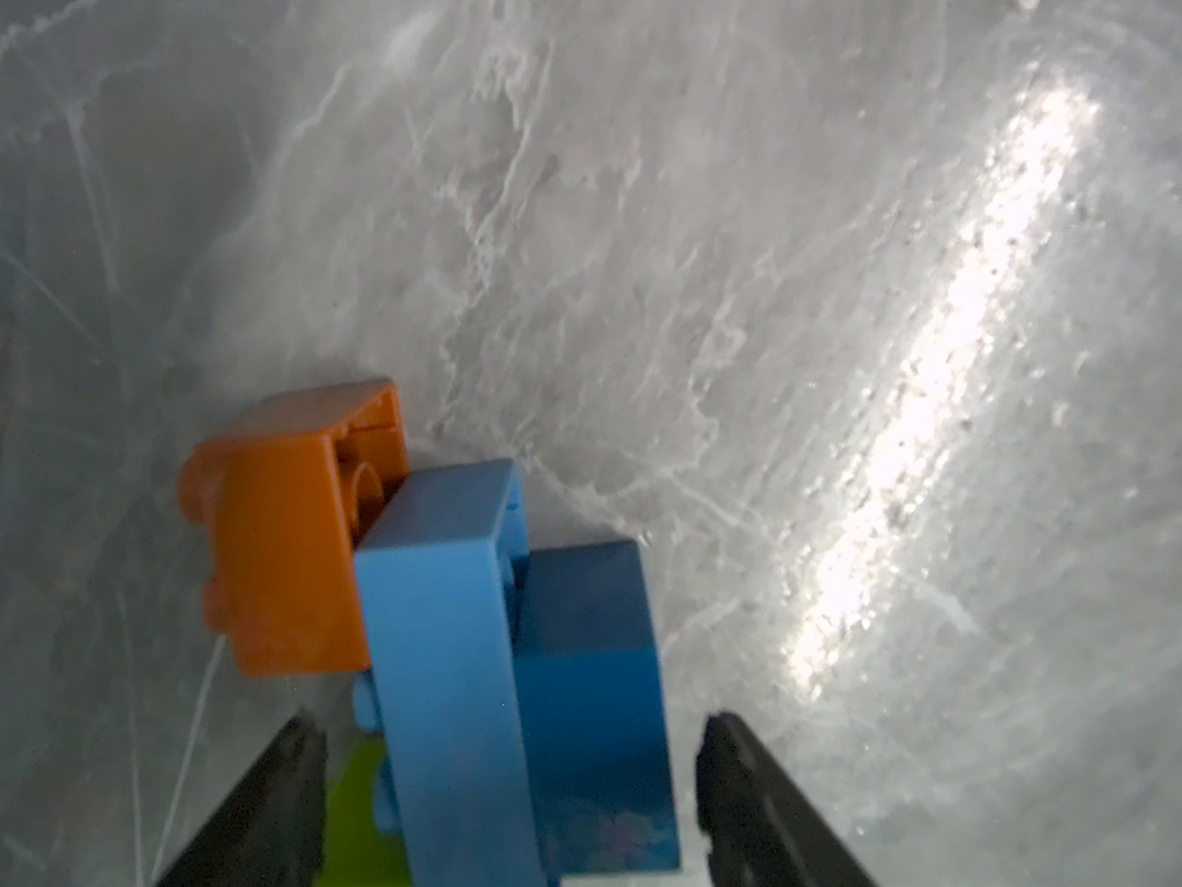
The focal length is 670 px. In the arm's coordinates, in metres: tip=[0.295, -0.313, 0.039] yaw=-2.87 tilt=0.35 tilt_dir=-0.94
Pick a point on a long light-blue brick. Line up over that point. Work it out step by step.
Long light-blue brick: at (449, 677)
Going straight down, the gripper lands at: (525, 747)
Gap right in the picture: about -0.009 m
Gap up in the picture: about 0.014 m
Picture right, in the arm's axes = (cos(yaw), sin(yaw)) = (cos(-2.87), sin(-2.87)) = (-0.963, -0.268)
Picture up, in the arm's axes = (-sin(yaw), cos(yaw)) = (0.268, -0.963)
Move = gap right * picture right + gap up * picture up = -0.009 * (-0.963, -0.268) + 0.014 * (0.268, -0.963) = (0.012, -0.011) m
Target = tip + move = (0.295, -0.313) + (0.012, -0.011) = (0.307, -0.324) m
Distance to move = sqrt(0.012^2 + (-0.011)^2) = 0.016 m
Lined up to begin with (within 0.02 m)? 0.016 < 0.02, so yes
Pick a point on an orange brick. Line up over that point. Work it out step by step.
Orange brick: at (291, 533)
Going straight down, the gripper lands at: (525, 747)
Gap right in the picture: about -0.030 m
Gap up in the picture: about 0.031 m
Picture right, in the arm's axes = (cos(yaw), sin(yaw)) = (cos(-2.87), sin(-2.87)) = (-0.963, -0.268)
Picture up, in the arm's axes = (-sin(yaw), cos(yaw)) = (0.268, -0.963)
Move = gap right * picture right + gap up * picture up = -0.030 * (-0.963, -0.268) + 0.031 * (0.268, -0.963) = (0.037, -0.022) m
Target = tip + move = (0.295, -0.313) + (0.037, -0.022) = (0.332, -0.335) m
Distance to move = sqrt(0.037^2 + (-0.022)^2) = 0.043 m
Lined up to begin with (within 0.02 m)? 0.043 >= 0.02, so no
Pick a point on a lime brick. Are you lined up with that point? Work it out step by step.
Lime brick: at (360, 855)
Going straight down, the gripper lands at: (525, 747)
Gap right in the picture: about -0.016 m
Gap up in the picture: about 0.001 m
Picture right, in the arm's axes = (cos(yaw), sin(yaw)) = (cos(-2.87), sin(-2.87)) = (-0.963, -0.268)
Picture up, in the arm's axes = (-sin(yaw), cos(yaw)) = (0.268, -0.963)
Move = gap right * picture right + gap up * picture up = -0.016 * (-0.963, -0.268) + 0.001 * (0.268, -0.963) = (0.016, 0.003) m
Target = tip + move = (0.295, -0.313) + (0.016, 0.003) = (0.311, -0.310) m
Distance to move = sqrt(0.016^2 + 0.003^2) = 0.016 m
Lined up (within 0.02 m)? 0.016 < 0.02, so yes
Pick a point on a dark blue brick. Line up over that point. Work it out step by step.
Dark blue brick: at (593, 677)
Going straight down, the gripper lands at: (525, 747)
Gap right in the picture: about 0.010 m
Gap up in the picture: about 0.014 m
Picture right, in the arm's axes = (cos(yaw), sin(yaw)) = (cos(-2.87), sin(-2.87)) = (-0.963, -0.268)
Picture up, in the arm's axes = (-sin(yaw), cos(yaw)) = (0.268, -0.963)
Move = gap right * picture right + gap up * picture up = 0.010 * (-0.963, -0.268) + 0.014 * (0.268, -0.963) = (-0.006, -0.016) m
Target = tip + move = (0.295, -0.313) + (-0.006, -0.016) = (0.289, -0.329) m
Distance to move = sqrt((-0.006)^2 + (-0.016)^2) = 0.017 m
Lined up to begin with (within 0.02 m)? 0.017 < 0.02, so yes
